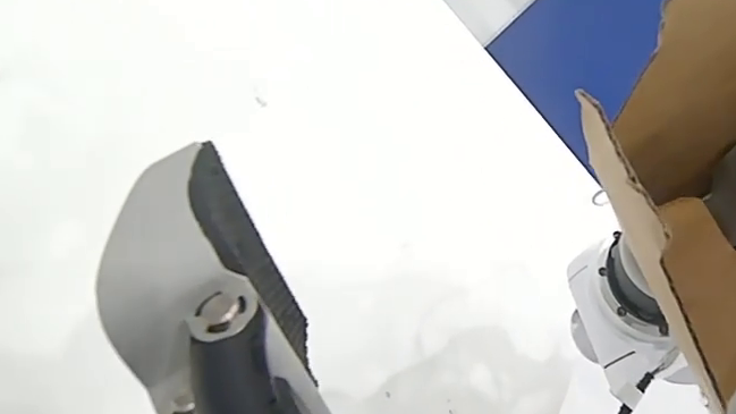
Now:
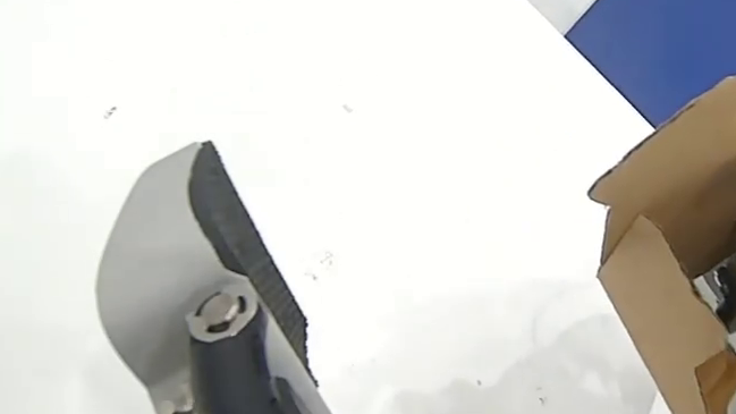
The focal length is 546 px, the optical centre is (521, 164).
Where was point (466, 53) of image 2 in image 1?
[389, 57]
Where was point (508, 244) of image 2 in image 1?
[423, 251]
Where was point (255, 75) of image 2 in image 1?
[162, 57]
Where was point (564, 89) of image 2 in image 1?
[483, 101]
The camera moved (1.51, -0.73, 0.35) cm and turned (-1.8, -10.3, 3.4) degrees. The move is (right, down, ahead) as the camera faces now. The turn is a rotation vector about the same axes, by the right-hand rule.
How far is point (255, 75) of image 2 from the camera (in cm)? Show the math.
In image 1: (162, 57)
Lens distortion: too large to triangulate
Depth ≈ 41.4 cm
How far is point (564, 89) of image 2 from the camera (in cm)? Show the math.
In image 1: (483, 101)
Lens distortion: small
Without the rotation = (483, 101) rotated by (1.8, 10.3, -3.4) degrees = (577, 83)
Disparity in x = 577 − 564 = 13 px
Pixels from centre = 577 − 521 = 56 px
Depth = (focal length × move right − pixels from centre × move ahead) / disparity = (546 × 1.51 − 56 × 0.35) / 13 = (824.46 − 19.6) / 13 = 804.86 / 13 = 61.9 cm
